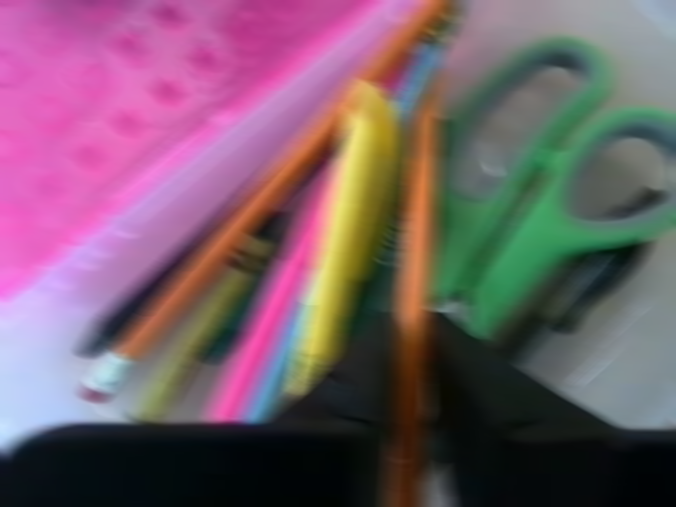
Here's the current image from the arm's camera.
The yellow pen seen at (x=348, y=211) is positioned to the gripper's left.
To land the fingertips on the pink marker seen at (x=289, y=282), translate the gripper 33mm to the left, 7mm up and 16mm forward.
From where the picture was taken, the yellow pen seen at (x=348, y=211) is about 107mm away.
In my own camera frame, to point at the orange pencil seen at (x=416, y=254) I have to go up.
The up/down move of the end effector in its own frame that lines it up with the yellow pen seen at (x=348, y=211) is 29mm up.
